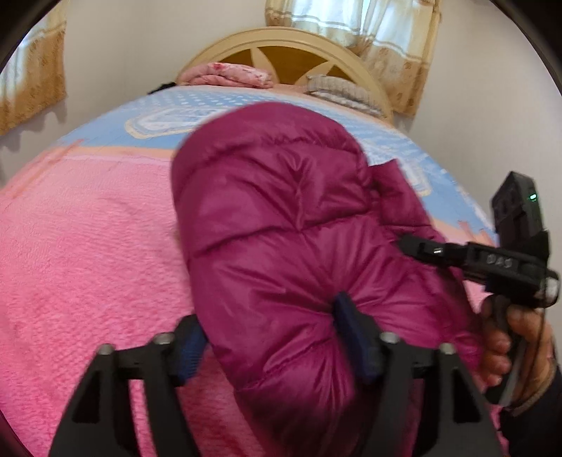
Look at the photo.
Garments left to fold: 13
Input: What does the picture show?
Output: A gripper holds a bunched-up maroon padded garment or cloth over a bed with a pink and blue cover, while a hand grips a black handle-like device at the right.
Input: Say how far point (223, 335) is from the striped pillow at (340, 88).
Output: 1.603 metres
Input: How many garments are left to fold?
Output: 13 garments
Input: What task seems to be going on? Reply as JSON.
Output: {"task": "handling a maroon padded garment or cloth over a bed"}
